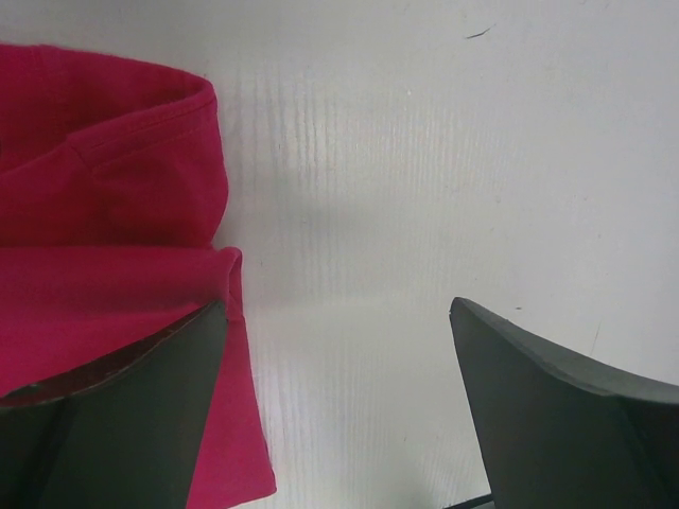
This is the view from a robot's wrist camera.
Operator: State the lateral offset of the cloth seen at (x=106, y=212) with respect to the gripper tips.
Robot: left: 9.3 cm
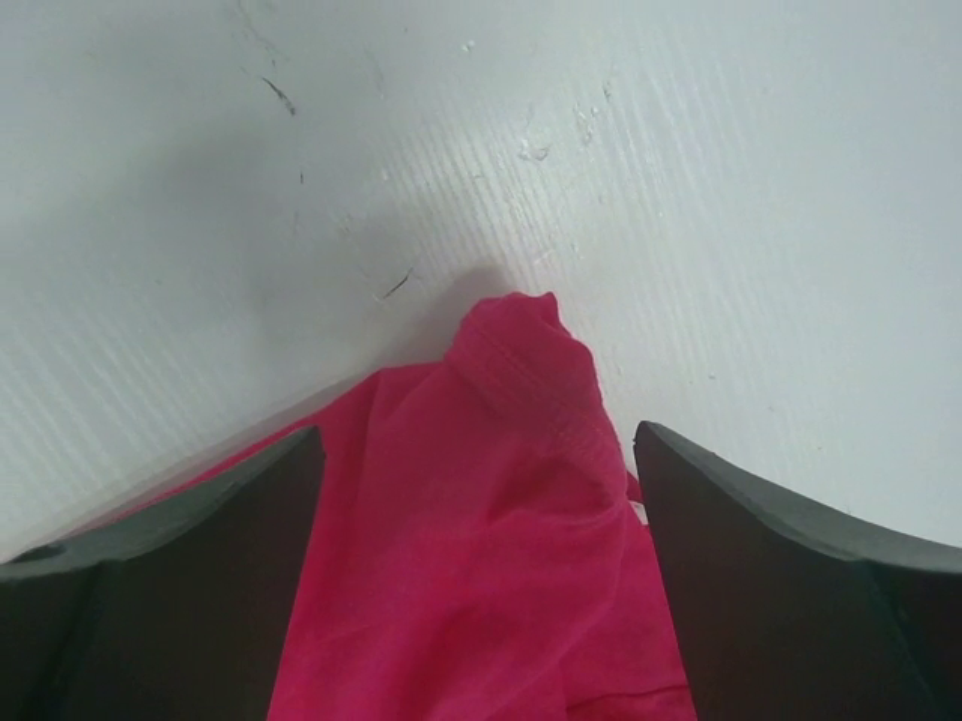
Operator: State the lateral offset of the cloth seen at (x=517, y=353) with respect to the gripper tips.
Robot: right: 1.2 cm
